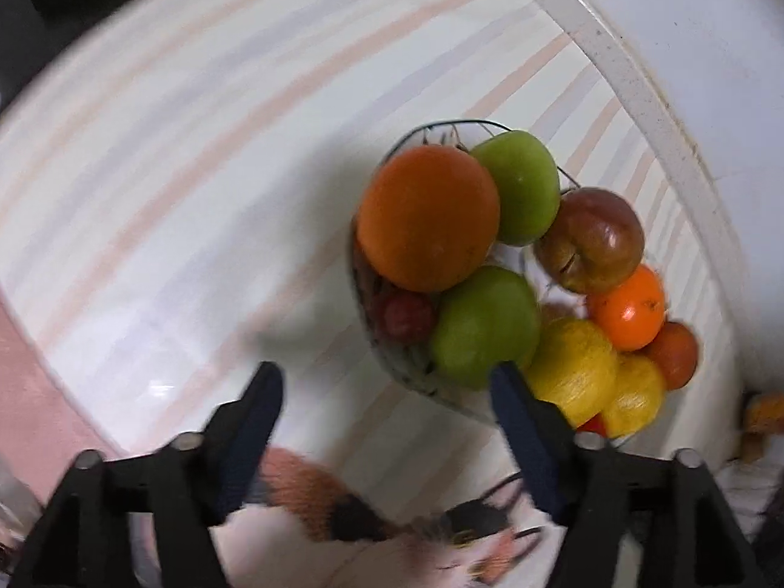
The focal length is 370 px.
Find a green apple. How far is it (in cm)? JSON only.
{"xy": [482, 323], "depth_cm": 15.3}
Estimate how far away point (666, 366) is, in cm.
19.8
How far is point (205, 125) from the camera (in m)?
0.18
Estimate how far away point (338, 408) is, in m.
0.19
